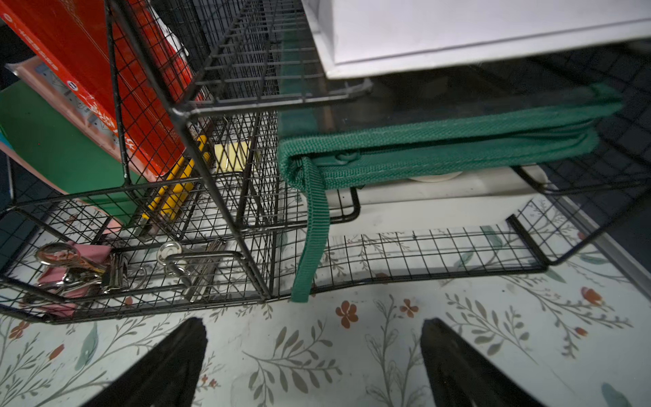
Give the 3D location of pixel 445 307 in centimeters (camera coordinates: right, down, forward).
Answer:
(9.7, 7.5, 17.2)

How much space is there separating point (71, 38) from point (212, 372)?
27.4 cm

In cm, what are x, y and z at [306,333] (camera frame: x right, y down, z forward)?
(-0.8, 9.2, 16.8)

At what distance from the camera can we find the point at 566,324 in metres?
0.160

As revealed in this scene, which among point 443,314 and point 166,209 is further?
point 166,209

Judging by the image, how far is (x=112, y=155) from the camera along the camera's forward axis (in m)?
0.230

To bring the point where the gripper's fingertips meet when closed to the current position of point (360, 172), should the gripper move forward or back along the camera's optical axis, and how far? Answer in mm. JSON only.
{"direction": "forward", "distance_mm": 31}

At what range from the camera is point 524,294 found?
0.174 meters

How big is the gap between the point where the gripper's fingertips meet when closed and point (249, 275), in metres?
0.072

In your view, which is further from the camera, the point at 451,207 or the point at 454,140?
the point at 451,207

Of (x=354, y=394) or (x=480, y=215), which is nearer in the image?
(x=354, y=394)

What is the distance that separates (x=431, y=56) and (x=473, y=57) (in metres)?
0.015

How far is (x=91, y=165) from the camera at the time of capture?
0.699 feet

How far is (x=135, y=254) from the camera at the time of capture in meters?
0.222

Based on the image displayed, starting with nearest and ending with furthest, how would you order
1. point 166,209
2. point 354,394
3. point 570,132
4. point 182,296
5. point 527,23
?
point 527,23 → point 570,132 → point 354,394 → point 182,296 → point 166,209

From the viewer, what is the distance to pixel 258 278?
0.511 ft

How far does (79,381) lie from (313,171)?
21.3cm

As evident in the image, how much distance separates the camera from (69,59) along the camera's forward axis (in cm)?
18.8

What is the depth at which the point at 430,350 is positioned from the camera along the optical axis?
0.098 meters

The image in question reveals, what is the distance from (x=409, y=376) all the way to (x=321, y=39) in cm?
18.7

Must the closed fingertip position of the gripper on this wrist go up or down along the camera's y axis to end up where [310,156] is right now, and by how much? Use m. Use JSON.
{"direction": "up", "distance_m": 0.073}

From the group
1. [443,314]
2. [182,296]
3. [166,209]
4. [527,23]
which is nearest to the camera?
[527,23]

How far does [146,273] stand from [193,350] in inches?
6.63

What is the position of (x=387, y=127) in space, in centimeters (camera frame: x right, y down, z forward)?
(3.4, -3.3, 11.1)

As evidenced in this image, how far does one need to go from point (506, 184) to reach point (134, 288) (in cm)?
30.3

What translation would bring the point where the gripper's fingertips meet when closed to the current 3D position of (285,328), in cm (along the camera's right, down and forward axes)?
(-2.4, 3.9, 7.7)

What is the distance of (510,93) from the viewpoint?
12.7 cm
